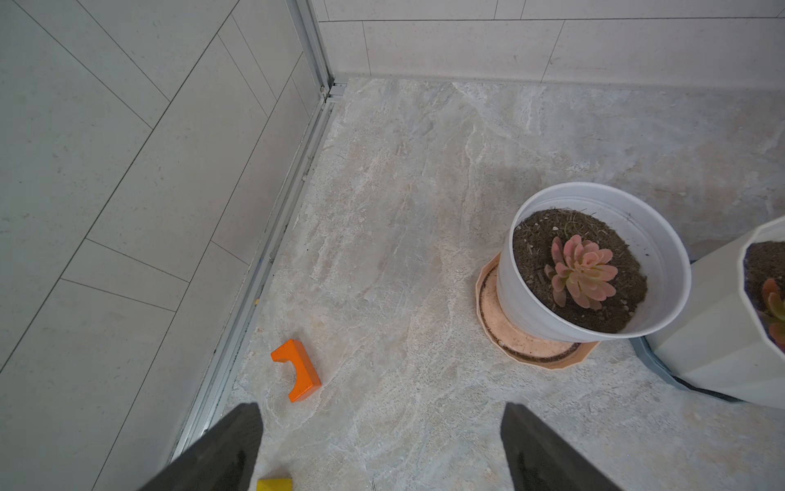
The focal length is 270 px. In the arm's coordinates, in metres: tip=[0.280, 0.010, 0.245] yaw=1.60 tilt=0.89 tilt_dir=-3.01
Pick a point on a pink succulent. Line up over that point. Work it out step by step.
Pink succulent: at (582, 273)
Going straight down, the gripper lands at: (407, 394)
Offset right in the image ≈ 0.161 m
Offset up in the image ≈ 0.091 m
Image right, in the arm's axes = (cos(yaw), sin(yaw)) = (cos(1.60), sin(1.60)) = (-0.029, 1.000)
Image up, in the arm's axes = (-sin(yaw), cos(yaw)) = (-1.000, -0.029)
Move = offset right × image right + offset up × image up = 0.161 × (-0.029, 1.000) + 0.091 × (-1.000, -0.029) = (-0.096, 0.158) m
Target = tip + move = (0.280, 0.010) + (-0.096, 0.158) = (0.184, 0.168) m
Distance to move = √((-0.096)² + 0.158²) = 0.185 m
Lined up to begin with (within 0.02 m)? 0.185 ≥ 0.02, so no
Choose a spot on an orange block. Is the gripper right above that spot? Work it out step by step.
Orange block: at (292, 353)
Going straight down, the gripper lands at: (407, 394)
Offset right in the image ≈ -0.128 m
Offset up in the image ≈ 0.040 m
Image right, in the arm's axes = (cos(yaw), sin(yaw)) = (cos(1.60), sin(1.60)) = (-0.029, 1.000)
Image up, in the arm's axes = (-sin(yaw), cos(yaw)) = (-1.000, -0.029)
Move = offset right × image right + offset up × image up = -0.128 × (-0.029, 1.000) + 0.040 × (-1.000, -0.029) = (-0.036, -0.129) m
Target = tip + move = (0.280, 0.010) + (-0.036, -0.129) = (0.244, -0.119) m
Distance to move = √((-0.036)² + (-0.129)²) = 0.134 m
Lined up (within 0.02 m)? 0.134 ≥ 0.02, so no
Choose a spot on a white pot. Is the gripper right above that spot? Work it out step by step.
White pot: at (652, 241)
Going straight down, the gripper lands at: (407, 394)
Offset right in the image ≈ 0.219 m
Offset up in the image ≈ 0.114 m
Image right, in the arm's axes = (cos(yaw), sin(yaw)) = (cos(1.60), sin(1.60)) = (-0.029, 1.000)
Image up, in the arm's axes = (-sin(yaw), cos(yaw)) = (-1.000, -0.029)
Move = offset right × image right + offset up × image up = 0.219 × (-0.029, 1.000) + 0.114 × (-1.000, -0.029) = (-0.120, 0.216) m
Target = tip + move = (0.280, 0.010) + (-0.120, 0.216) = (0.160, 0.226) m
Distance to move = √((-0.120)² + 0.216²) = 0.247 m
Lined up (within 0.02 m)? 0.247 ≥ 0.02, so no
